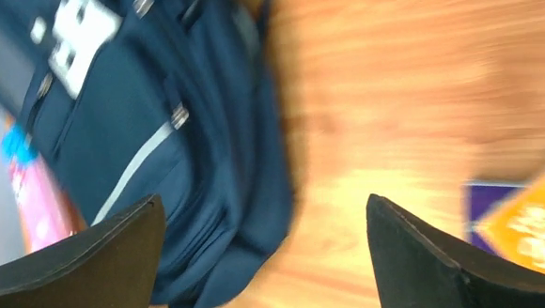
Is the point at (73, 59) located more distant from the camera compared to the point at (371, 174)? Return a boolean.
true

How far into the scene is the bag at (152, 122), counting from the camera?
13.1 in

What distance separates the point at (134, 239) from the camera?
4.5 in

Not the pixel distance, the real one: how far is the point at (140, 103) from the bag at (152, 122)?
0.8 in

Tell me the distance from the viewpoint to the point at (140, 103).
13.3 in

